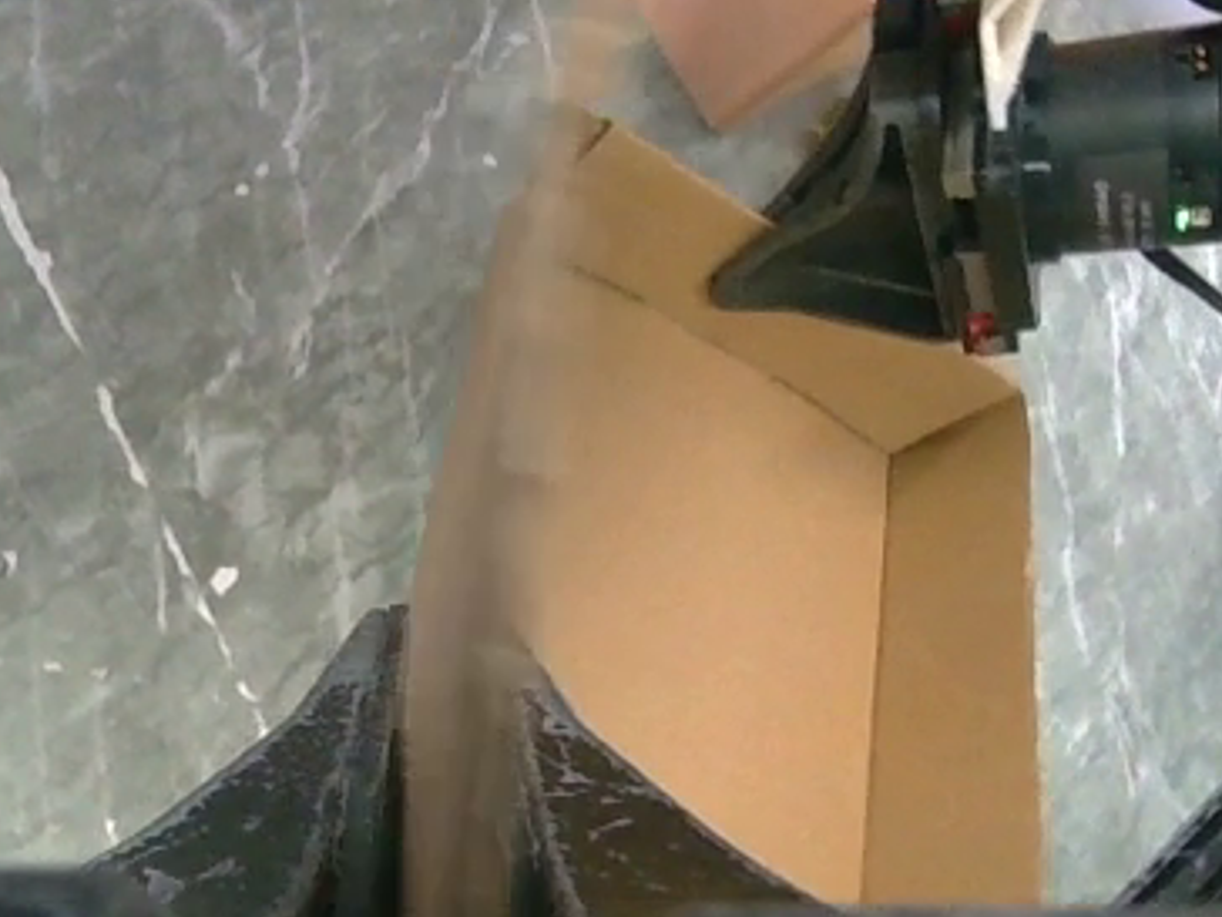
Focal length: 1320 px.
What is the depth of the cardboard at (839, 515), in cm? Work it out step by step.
True size ≈ 17.1 cm
Edge pixels: (532, 515), (1028, 515)
Apparent size = 1028 - 532 = 496 px
Distance = focal length * true size / apparent size = 1320 * 17.1 / 496 = 45.5 cm
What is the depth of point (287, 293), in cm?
40.0
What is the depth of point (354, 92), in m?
0.431
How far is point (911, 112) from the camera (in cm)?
32.4
